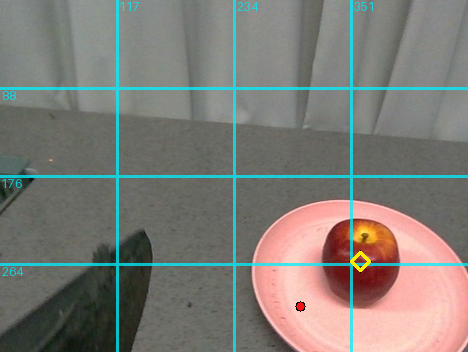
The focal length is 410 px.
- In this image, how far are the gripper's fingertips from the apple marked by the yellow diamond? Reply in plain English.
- About 0.296 m straight-line.
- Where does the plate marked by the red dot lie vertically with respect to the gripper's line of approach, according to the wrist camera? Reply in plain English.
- Nudge it 0.263 m down.
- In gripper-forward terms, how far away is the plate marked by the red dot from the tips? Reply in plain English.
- Approximately 0.205 m.
